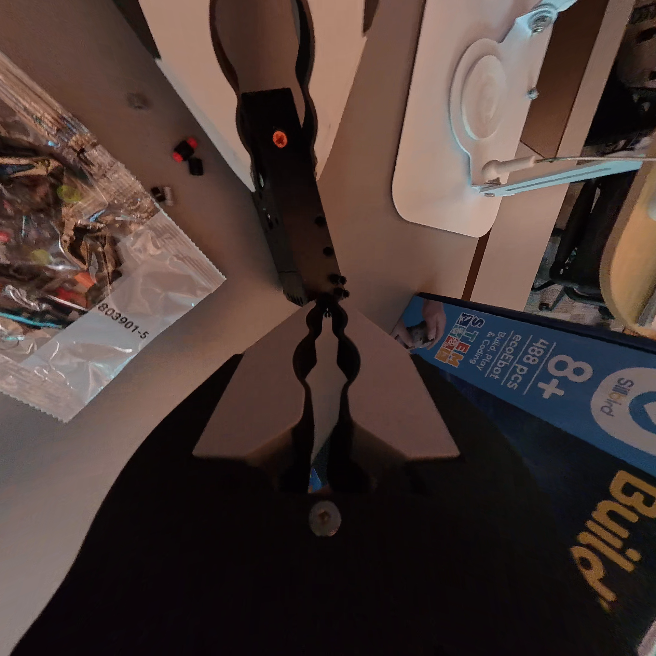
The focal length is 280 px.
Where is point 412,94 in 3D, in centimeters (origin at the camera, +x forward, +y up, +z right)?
(22.2, 18.8, 6.8)

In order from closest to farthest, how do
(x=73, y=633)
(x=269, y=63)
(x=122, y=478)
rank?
(x=73, y=633), (x=122, y=478), (x=269, y=63)

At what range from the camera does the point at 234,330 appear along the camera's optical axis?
8.35 inches

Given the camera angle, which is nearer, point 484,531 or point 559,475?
point 484,531

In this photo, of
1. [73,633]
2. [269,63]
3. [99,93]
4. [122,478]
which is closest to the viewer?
[73,633]

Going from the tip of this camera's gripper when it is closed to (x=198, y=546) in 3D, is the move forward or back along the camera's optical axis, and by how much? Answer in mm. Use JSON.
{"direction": "back", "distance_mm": 107}

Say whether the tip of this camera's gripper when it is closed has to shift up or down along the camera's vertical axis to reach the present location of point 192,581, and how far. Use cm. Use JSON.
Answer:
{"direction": "down", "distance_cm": 5.4}

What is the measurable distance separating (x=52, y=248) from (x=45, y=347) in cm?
5.4

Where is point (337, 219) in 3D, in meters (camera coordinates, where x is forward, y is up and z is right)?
(0.226, 0.089, 0.007)

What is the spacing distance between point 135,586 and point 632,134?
7.141ft

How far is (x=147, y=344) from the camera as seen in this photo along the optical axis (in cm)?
18.4

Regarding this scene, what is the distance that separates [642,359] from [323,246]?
184 mm

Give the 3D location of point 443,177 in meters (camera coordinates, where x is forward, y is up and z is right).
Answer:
(0.266, 0.145, 0.112)

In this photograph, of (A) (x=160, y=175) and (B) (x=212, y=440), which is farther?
(A) (x=160, y=175)

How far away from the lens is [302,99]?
0.606ft

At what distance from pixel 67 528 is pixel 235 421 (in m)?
0.234

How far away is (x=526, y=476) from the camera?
6.0 cm

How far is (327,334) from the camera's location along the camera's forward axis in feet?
0.851

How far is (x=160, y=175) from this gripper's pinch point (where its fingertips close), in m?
0.123

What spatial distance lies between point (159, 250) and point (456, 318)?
0.235m

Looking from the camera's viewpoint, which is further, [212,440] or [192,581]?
[212,440]

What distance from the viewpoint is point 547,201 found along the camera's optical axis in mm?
381

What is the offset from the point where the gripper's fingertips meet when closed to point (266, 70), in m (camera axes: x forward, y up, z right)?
(0.017, 0.144, -0.039)

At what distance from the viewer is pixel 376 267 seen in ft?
0.865

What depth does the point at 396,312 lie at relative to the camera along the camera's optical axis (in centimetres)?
29.7

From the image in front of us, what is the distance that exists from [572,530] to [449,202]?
0.270 m

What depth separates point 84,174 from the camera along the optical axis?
5.37 inches
